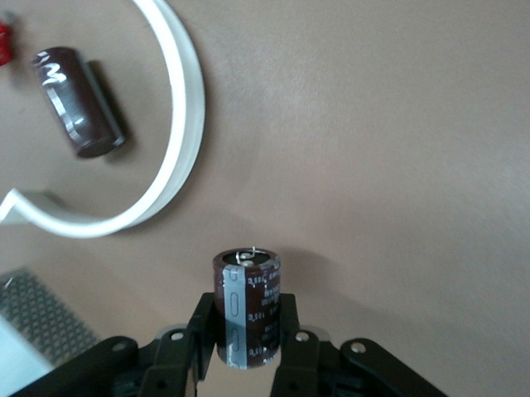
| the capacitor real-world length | 53 millimetres. |
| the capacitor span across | 28 millimetres. |
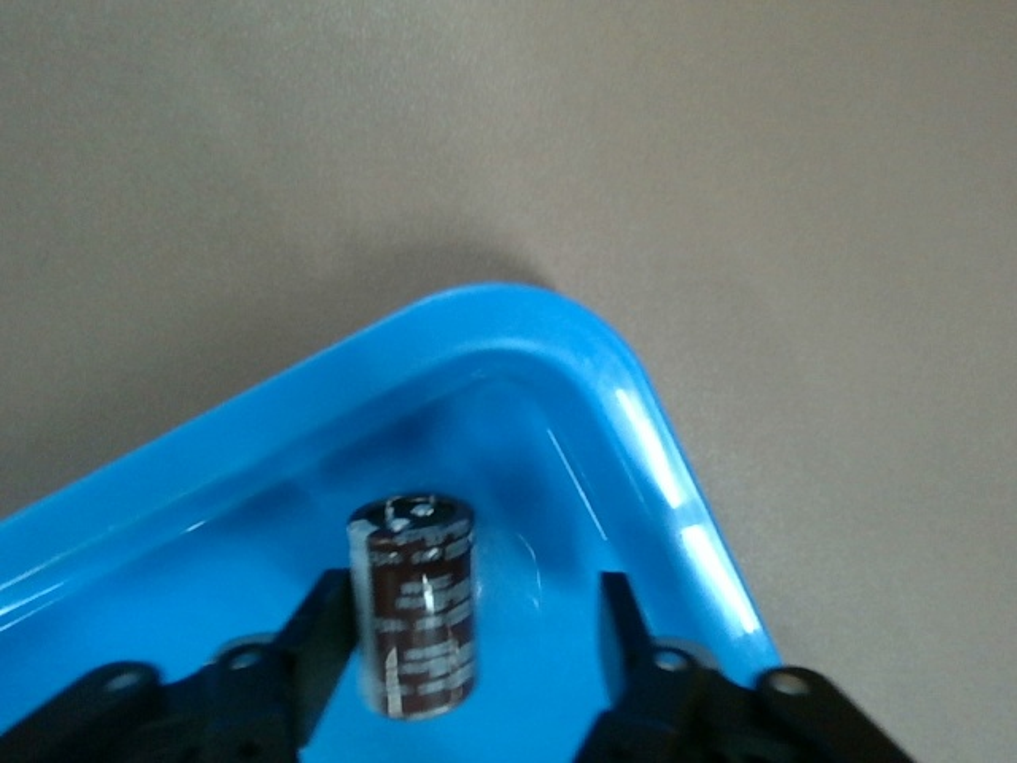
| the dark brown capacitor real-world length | 52 millimetres. |
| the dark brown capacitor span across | 27 millimetres. |
